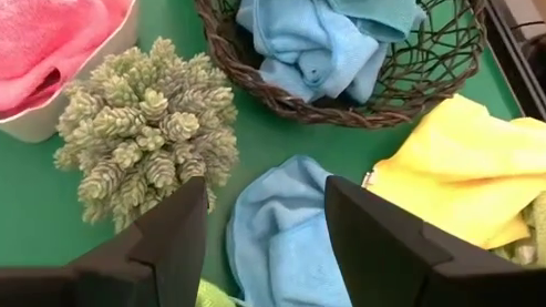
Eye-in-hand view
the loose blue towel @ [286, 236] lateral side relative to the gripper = Right.
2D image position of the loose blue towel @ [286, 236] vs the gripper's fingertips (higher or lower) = Lower.
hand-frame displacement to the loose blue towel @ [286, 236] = Right 1.4 inches / down 6.0 inches / forward 7.4 inches.
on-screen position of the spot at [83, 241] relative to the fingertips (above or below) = Below.
